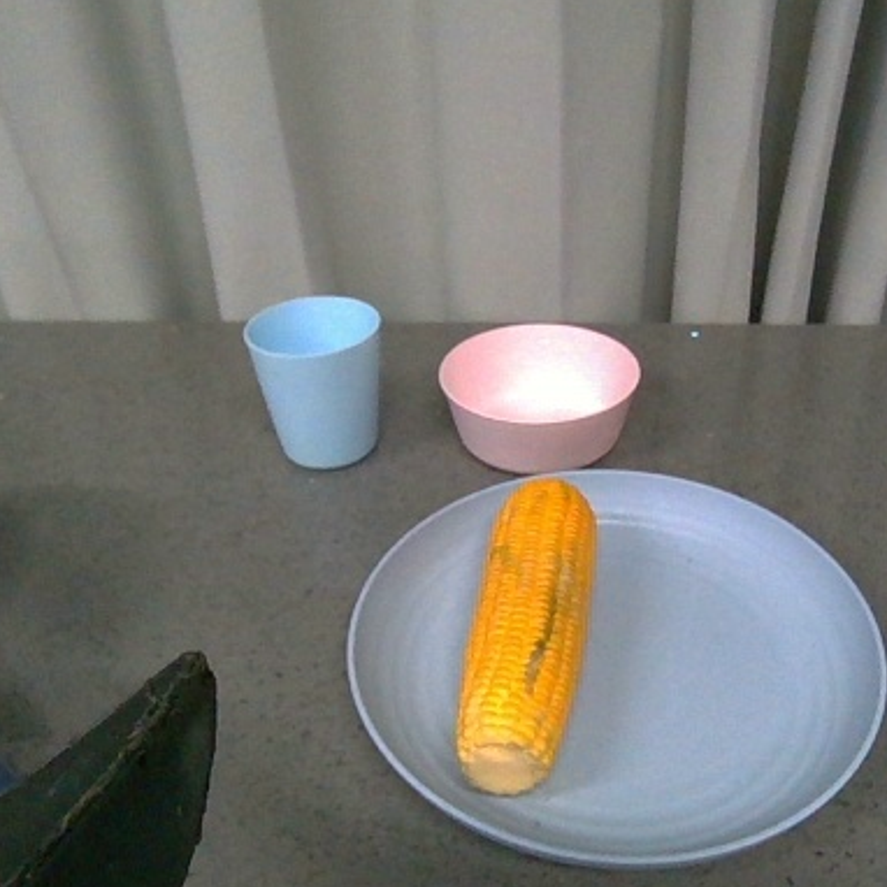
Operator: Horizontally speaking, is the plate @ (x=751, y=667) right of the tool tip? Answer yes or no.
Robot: yes
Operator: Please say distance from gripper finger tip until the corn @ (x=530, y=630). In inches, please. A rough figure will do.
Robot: 11 inches
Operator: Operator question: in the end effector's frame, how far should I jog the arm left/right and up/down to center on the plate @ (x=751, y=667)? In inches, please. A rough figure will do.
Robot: right 4 inches; down 8 inches
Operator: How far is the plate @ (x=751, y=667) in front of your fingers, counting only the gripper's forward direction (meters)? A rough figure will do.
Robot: 0.23 meters
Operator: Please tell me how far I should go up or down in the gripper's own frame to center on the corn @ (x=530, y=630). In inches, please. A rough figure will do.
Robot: down 7 inches
